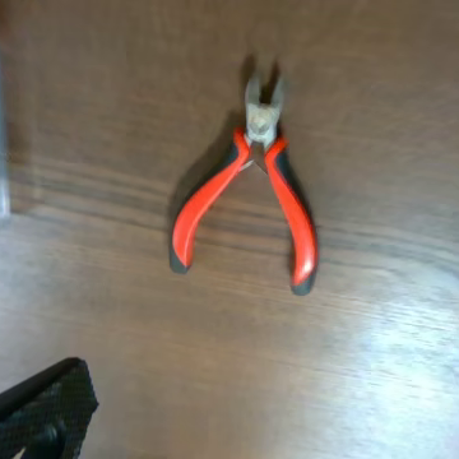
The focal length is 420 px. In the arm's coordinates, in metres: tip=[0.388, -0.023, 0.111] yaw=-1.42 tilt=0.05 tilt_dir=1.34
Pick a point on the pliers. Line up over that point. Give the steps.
Pliers: at (262, 133)
Going straight down, the gripper lands at: (299, 208)
Error right in the picture: about -0.017 m
Error up in the picture: about 0.036 m
Picture right, in the arm's axes = (cos(yaw), sin(yaw)) = (cos(-1.42), sin(-1.42)) = (0.150, -0.989)
Picture up, in the arm's axes = (-sin(yaw), cos(yaw)) = (0.989, 0.150)
Move = error right * picture right + error up * picture up = -0.017 * (0.150, -0.989) + 0.036 * (0.989, 0.150) = (0.033, 0.022) m
Target = tip + move = (0.388, -0.023) + (0.033, 0.022) = (0.421, -0.001) m
Distance to move = sqrt(0.033^2 + 0.022^2) = 0.040 m
Lined up before the move (within 0.02 m)? 0.040 >= 0.02, so no
